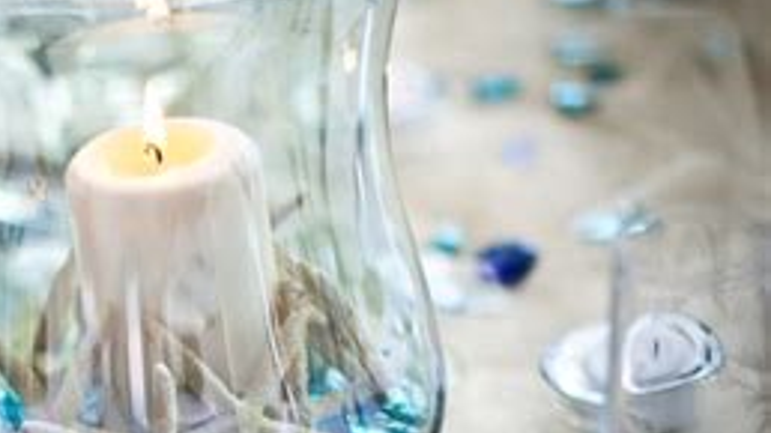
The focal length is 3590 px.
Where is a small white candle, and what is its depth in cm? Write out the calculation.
Location: (174, 249)
Opposite edges: (153, 111), (234, 389)
Apparent size = sqrt((234 - 153)^2 + (389 - 111)^2) = 290 px
Real size ≈ 9.5 cm
Distance = focal length * real size / apparent size = 3590 * 9.5 / 290 = 117.6 cm
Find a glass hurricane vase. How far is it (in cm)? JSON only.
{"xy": [171, 207], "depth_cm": 117.2}
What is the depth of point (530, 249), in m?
1.47
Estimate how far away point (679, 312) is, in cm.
119.0
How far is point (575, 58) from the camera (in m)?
1.64
